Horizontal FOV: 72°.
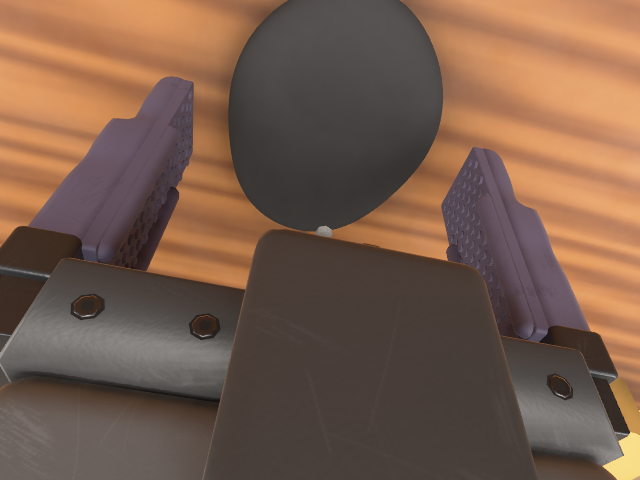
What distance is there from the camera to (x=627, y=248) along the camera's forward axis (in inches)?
10.00

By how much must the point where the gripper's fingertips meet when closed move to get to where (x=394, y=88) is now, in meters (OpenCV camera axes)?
(0.024, -0.023, 0.004)

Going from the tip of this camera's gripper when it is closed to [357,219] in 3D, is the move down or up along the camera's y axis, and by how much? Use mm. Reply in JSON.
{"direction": "down", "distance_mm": 22}

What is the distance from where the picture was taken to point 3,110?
0.703ft

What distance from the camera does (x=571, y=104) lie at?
19.5 cm

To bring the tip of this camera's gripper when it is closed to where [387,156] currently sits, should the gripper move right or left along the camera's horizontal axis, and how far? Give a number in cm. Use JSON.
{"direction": "right", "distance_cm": 2.5}

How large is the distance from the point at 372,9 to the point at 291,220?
109 mm

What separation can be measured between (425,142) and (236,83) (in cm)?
8.0

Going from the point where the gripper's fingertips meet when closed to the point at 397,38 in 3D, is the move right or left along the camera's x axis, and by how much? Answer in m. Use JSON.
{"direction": "right", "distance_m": 0.023}

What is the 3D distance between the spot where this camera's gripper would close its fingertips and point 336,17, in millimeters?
43

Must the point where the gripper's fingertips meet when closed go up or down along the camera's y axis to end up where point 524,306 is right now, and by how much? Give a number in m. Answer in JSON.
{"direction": "down", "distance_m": 0.048}

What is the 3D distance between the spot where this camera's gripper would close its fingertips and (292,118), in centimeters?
2.5

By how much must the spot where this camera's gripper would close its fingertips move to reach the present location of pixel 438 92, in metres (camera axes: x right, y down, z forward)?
(0.042, -0.024, 0.012)

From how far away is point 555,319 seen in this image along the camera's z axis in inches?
3.92

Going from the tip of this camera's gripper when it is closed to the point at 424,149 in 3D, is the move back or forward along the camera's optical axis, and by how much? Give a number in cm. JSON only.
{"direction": "forward", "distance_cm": 3.1}

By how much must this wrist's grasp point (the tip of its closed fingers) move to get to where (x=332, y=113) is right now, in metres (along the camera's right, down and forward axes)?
(0.001, -0.015, 0.010)

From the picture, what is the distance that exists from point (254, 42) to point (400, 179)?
0.278ft

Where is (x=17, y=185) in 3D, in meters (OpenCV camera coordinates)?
(-0.172, -0.031, 0.248)

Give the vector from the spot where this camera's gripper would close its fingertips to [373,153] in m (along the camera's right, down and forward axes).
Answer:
(0.019, -0.003, 0.025)

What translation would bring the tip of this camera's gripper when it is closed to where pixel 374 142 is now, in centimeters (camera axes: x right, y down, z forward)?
(1.9, -0.7, 2.0)
